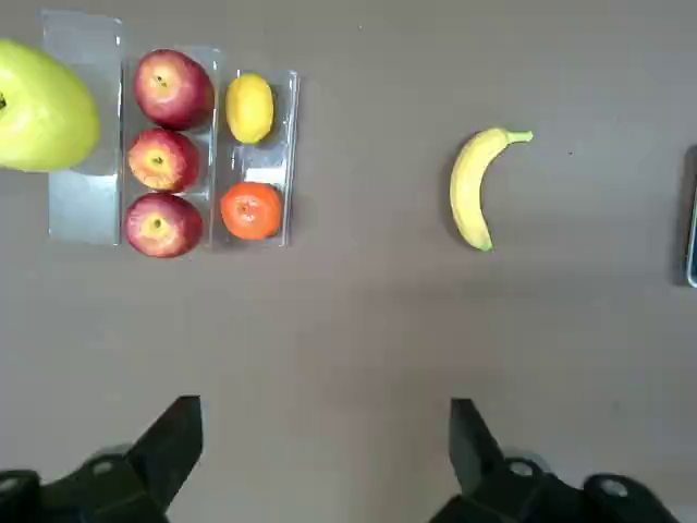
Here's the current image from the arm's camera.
<question>Quick one: depth of the small lemon near x=248, y=107? Answer in millimetres. Digits only.</question>
<answer>510</answer>
<question>Please report the distance between the lens and the big yellow-green fruit near x=44, y=106. Answer in millimetres. Digits only.</question>
<answer>369</answer>
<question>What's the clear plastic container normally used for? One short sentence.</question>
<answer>It's used to hold and sort small items in separate sections.</answer>
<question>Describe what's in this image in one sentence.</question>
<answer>A clear plastic tray holding assorted fruit sits on a gray surface near a large yellow-green fruit, with a banana off to the right and two black gripper parts at the bottom edge.</answer>
<question>please estimate depth for the point at x=508, y=307
Answer in millimetres. Digits only.</question>
<answer>624</answer>
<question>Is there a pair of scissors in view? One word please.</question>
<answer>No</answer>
